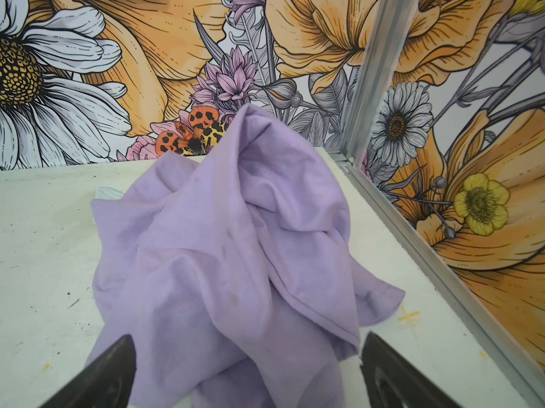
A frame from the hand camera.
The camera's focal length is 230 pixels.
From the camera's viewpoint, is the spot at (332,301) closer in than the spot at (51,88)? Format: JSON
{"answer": true}
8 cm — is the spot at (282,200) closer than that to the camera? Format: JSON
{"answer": false}
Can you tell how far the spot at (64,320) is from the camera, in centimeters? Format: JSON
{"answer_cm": 18.2}
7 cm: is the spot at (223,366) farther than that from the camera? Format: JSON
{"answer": true}
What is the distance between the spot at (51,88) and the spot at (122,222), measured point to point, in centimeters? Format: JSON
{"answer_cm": 30.7}
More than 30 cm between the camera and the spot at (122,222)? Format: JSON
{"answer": false}
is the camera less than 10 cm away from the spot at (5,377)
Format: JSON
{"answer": false}
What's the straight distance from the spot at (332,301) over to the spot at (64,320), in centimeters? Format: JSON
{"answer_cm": 23.2}
